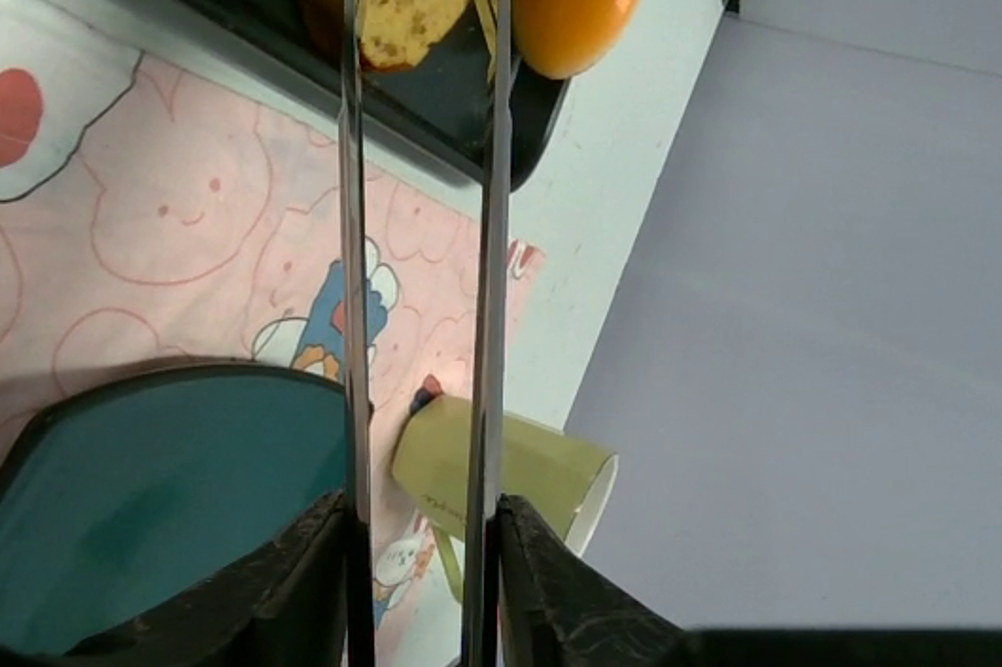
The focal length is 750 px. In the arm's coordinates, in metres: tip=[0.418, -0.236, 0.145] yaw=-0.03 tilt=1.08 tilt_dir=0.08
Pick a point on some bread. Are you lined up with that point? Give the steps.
Bread: at (416, 4)
Where the gripper would land, going straight down: (21, 333)
Gap right in the picture ~ 0.155 m
Gap up in the picture ~ 0.044 m
Picture right, in the arm's axes = (cos(yaw), sin(yaw)) = (cos(-0.03), sin(-0.03)) = (1.000, -0.030)
Picture up, in the arm's axes = (-sin(yaw), cos(yaw)) = (0.030, 1.000)
Move = gap right * picture right + gap up * picture up = 0.155 * (1.000, -0.030) + 0.044 * (0.030, 1.000) = (0.156, 0.039) m
Goal = tip + move = (0.418, -0.236) + (0.156, 0.039) = (0.574, -0.197) m
Length of the move = sqrt(0.156**2 + 0.039**2) = 0.161 m
Lined up (within 0.02 m)? 0.161 >= 0.02, so no
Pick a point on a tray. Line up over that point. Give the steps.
Tray: at (433, 102)
Where the gripper would land, going straight down: (21, 333)
Gap right in the picture ~ 0.197 m
Gap up in the picture ~ -0.007 m (measured parallel to the ground, though from here the point appears above the landing spot)
Picture right, in the arm's axes = (cos(yaw), sin(yaw)) = (cos(-0.03), sin(-0.03)) = (1.000, -0.030)
Picture up, in the arm's axes = (-sin(yaw), cos(yaw)) = (0.030, 1.000)
Move = gap right * picture right + gap up * picture up = 0.197 * (1.000, -0.030) + (-0.007) * (0.030, 1.000) = (0.197, -0.013) m
Goal = tip + move = (0.418, -0.236) + (0.197, -0.013) = (0.615, -0.249) m
Length of the move = sqrt(0.197**2 + (-0.013)**2) = 0.197 m
Lined up to begin with (within 0.02 m)? 0.197 >= 0.02, so no
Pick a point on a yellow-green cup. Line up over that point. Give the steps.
Yellow-green cup: at (564, 475)
Where the gripper would land, going straight down: (21, 333)
Gap right in the picture ~ 0.167 m
Gap up in the picture ~ -0.168 m
Picture right, in the arm's axes = (cos(yaw), sin(yaw)) = (cos(-0.03), sin(-0.03)) = (1.000, -0.030)
Picture up, in the arm's axes = (-sin(yaw), cos(yaw)) = (0.030, 1.000)
Move = gap right * picture right + gap up * picture up = 0.167 * (1.000, -0.030) + (-0.168) * (0.030, 1.000) = (0.162, -0.173) m
Goal = tip + move = (0.418, -0.236) + (0.162, -0.173) = (0.580, -0.409) m
Length of the move = sqrt(0.162**2 + (-0.173)**2) = 0.237 m
Lined up to begin with (within 0.02 m)? 0.237 >= 0.02, so no
